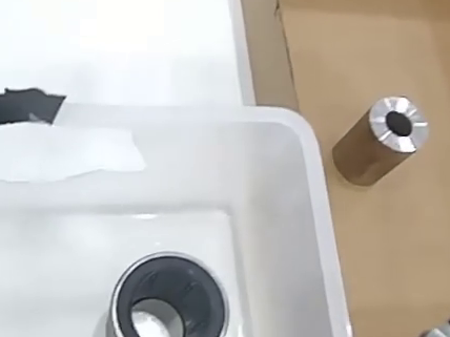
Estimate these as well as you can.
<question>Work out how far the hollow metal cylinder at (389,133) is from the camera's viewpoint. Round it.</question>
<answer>about 29 cm</answer>
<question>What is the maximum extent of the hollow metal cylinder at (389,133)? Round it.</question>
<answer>about 6 cm</answer>
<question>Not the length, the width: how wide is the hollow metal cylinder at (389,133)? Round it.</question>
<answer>about 4 cm</answer>
